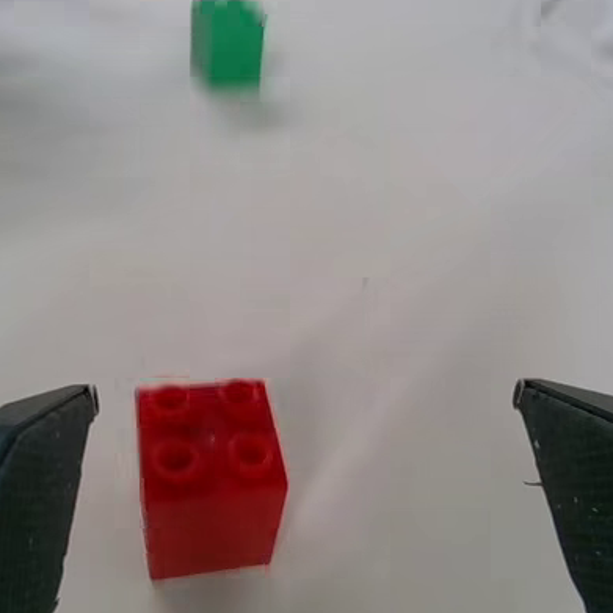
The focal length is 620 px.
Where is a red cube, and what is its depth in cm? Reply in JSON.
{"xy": [207, 472], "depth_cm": 13.5}
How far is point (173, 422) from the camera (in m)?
0.143
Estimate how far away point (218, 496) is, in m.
0.131
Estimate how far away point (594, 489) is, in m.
0.081
